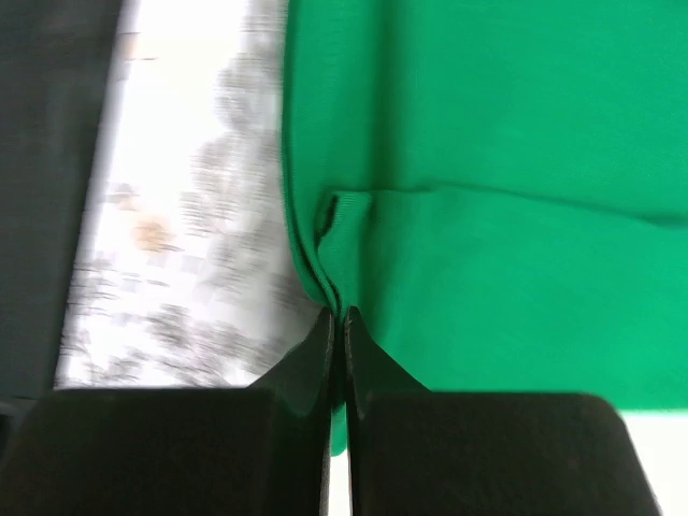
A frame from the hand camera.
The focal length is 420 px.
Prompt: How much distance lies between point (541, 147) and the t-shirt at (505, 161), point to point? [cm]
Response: Straight line: 1.6 cm.

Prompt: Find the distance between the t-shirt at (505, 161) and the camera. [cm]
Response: Depth: 16.3 cm.

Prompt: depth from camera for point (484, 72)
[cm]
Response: It's 15.4 cm away.

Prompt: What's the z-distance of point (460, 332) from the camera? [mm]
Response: Somewhere near 174 mm.

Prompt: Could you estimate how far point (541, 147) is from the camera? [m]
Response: That's 0.164 m.

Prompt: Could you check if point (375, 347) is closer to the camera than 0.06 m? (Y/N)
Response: N

